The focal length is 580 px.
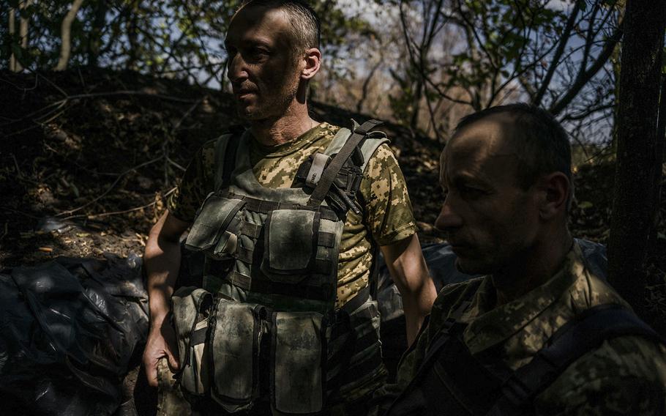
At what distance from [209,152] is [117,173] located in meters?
2.39

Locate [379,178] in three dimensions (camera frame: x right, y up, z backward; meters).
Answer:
(0.18, 0.11, -2.22)

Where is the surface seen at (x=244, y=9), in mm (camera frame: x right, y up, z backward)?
(-356, 793, -2314)

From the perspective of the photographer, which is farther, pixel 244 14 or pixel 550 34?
pixel 550 34

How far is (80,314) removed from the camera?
2.68 metres

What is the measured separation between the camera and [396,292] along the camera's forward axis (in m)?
2.99

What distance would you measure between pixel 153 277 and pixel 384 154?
1209 mm

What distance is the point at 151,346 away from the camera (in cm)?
243

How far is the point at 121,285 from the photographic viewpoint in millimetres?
2980

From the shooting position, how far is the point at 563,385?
1127 mm

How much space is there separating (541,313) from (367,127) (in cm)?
120

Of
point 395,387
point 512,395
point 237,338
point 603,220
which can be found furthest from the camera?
point 603,220

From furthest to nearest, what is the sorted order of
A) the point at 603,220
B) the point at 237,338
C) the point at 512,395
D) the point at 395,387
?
the point at 603,220 > the point at 237,338 > the point at 395,387 > the point at 512,395

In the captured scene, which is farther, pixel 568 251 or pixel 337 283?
pixel 337 283

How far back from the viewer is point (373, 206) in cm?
221

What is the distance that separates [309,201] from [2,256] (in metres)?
2.11

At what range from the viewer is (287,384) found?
206 centimetres

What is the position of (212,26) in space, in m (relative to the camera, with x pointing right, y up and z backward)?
(-1.40, 2.12, -6.74)

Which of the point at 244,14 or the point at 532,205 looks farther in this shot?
the point at 244,14

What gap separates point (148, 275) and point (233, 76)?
3.37 ft

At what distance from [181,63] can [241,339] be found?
4.23 metres

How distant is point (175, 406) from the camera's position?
233cm

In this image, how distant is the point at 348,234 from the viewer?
87.4 inches
